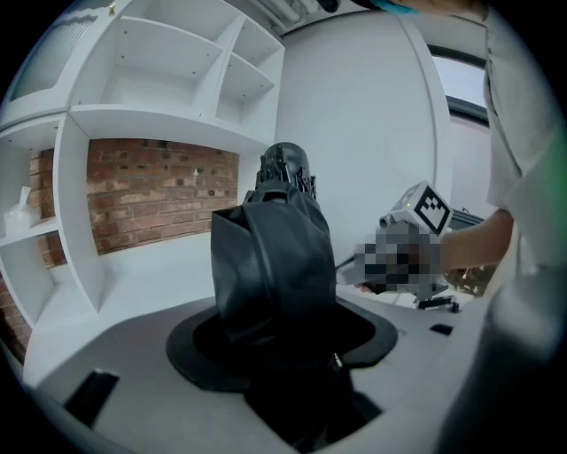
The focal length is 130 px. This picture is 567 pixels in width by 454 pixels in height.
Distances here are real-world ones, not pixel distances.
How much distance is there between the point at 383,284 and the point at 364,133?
2.671ft

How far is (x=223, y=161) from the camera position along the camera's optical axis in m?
0.714

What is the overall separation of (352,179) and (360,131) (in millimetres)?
293

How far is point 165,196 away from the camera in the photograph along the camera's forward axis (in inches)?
20.02

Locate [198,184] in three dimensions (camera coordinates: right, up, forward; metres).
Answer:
(-0.453, 0.223, 0.635)

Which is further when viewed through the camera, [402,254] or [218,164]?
[218,164]

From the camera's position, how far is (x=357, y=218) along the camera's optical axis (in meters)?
0.712

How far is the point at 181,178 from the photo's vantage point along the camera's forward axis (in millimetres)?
552

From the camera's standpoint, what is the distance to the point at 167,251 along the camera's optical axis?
1.610 feet

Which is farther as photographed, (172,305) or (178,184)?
(178,184)

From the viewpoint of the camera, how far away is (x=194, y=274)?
0.437m

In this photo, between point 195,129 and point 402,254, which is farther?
point 195,129

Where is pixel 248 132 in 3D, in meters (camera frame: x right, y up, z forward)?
(-0.134, 0.365, 0.450)

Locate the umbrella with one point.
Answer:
(271, 258)

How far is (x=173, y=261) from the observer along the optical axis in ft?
1.593

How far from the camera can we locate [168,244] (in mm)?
494

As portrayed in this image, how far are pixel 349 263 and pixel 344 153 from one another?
2.479 feet

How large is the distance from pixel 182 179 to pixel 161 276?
1.512ft
